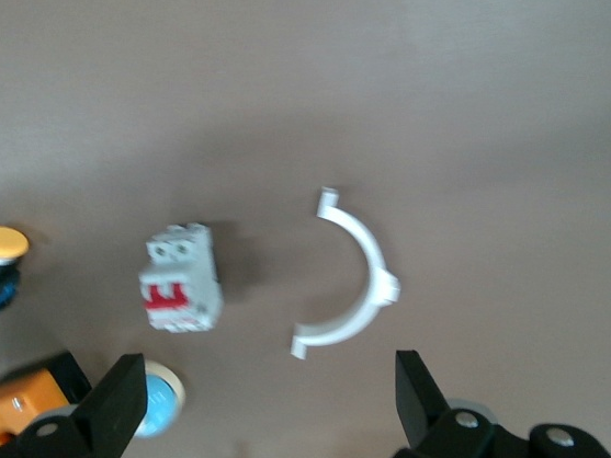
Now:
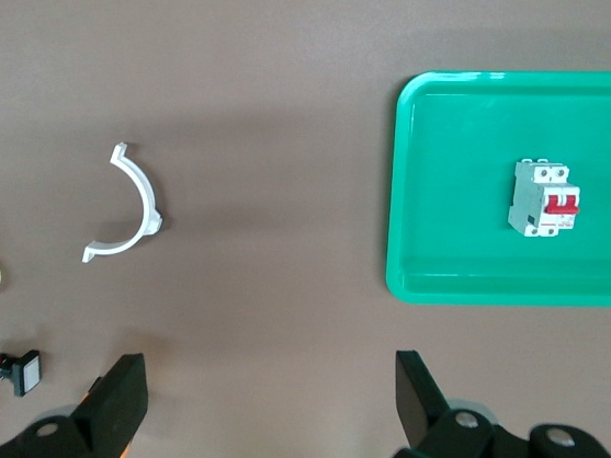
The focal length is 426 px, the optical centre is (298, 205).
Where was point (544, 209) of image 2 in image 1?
out of view
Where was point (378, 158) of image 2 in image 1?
out of view
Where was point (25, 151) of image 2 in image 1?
[198, 227]
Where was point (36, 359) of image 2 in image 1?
out of view
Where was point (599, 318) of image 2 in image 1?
out of view
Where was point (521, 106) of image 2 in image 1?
out of view
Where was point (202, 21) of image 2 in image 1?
out of view
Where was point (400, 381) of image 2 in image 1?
on the gripper
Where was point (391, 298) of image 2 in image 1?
out of view
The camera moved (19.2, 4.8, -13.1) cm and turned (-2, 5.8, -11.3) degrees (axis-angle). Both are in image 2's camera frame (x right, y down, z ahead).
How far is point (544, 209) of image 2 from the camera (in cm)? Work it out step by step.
Match in image 1: out of view, so can't triangulate
Depth ≈ 42.2 cm
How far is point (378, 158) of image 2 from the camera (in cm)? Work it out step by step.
Match in image 1: out of view, so can't triangulate
Depth ≈ 48.0 cm
